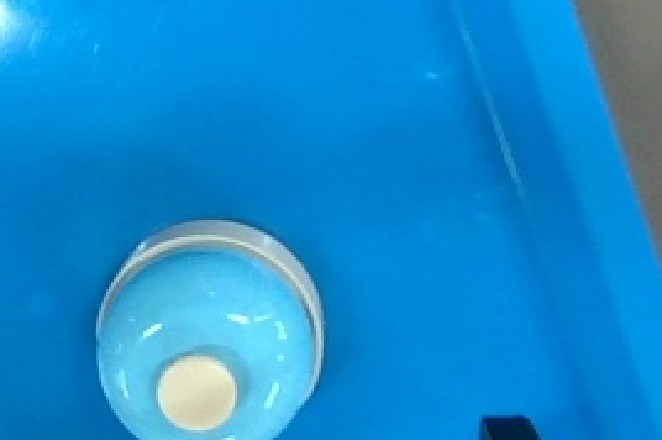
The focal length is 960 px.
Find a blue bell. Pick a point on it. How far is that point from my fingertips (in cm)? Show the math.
Where the fingertips would meet: pixel (197, 436), depth ≈ 16.4 cm
Blue bell: pixel (211, 339), depth ≈ 24.2 cm
Forward = object depth − fingertip depth = 24.2 − 16.4 = 7.8 cm
Right of the fingertips ≈ -0.2 cm
Down from the fingertips ≈ 0.4 cm
Distance = √(forward² + right² + down²) = √(7.8² + (-0.2)² + 0.4²) = 7.8 cm
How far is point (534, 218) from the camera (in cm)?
26.2
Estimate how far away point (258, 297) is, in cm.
24.9
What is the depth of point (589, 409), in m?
0.271
